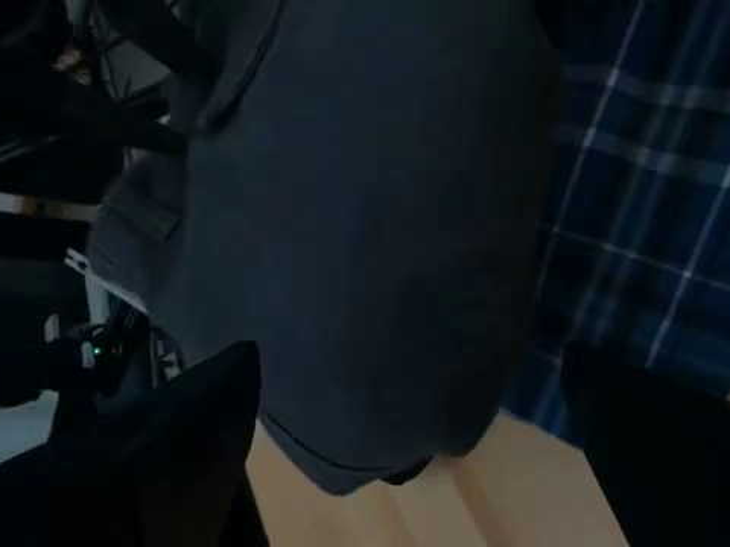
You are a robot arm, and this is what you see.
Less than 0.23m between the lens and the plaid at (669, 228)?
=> yes
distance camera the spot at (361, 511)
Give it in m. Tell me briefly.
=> Maybe 0.302m.
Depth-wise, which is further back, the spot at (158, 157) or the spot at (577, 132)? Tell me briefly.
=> I think the spot at (158, 157).
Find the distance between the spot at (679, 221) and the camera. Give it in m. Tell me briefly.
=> Close to 0.129m.
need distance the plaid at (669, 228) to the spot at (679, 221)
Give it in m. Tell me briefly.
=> 0.003m
